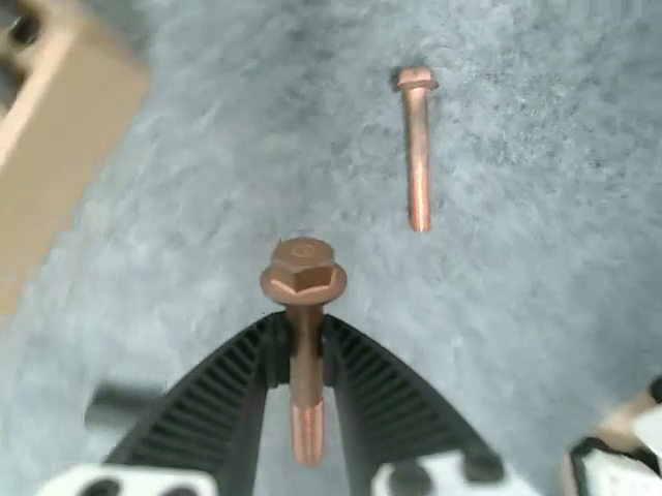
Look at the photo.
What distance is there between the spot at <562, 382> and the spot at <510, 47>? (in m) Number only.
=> 0.168
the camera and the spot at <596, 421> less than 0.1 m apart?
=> No.
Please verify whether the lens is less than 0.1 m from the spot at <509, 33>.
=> No.
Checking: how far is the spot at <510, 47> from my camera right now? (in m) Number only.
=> 0.217
